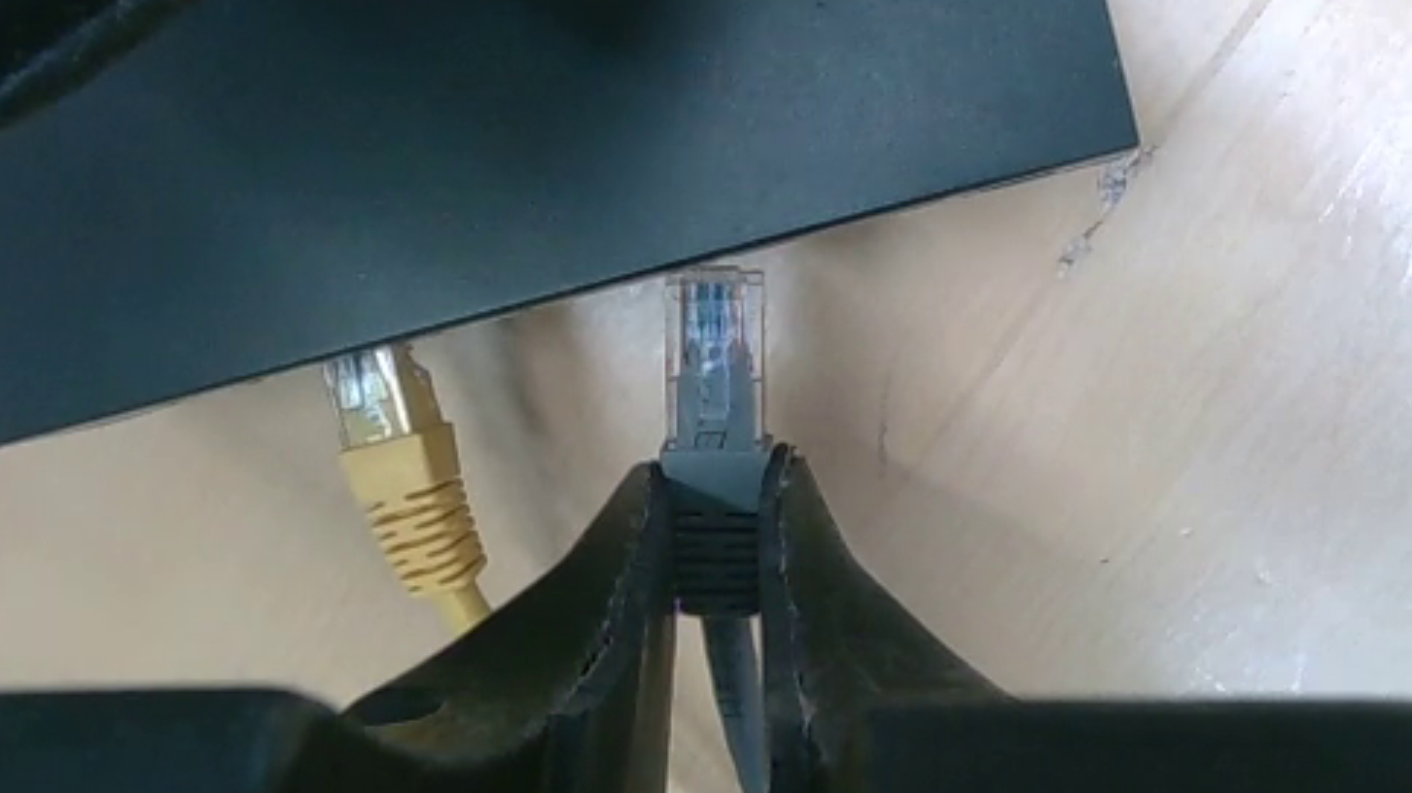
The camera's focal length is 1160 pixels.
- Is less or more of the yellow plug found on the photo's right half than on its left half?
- less
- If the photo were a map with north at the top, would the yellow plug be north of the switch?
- no
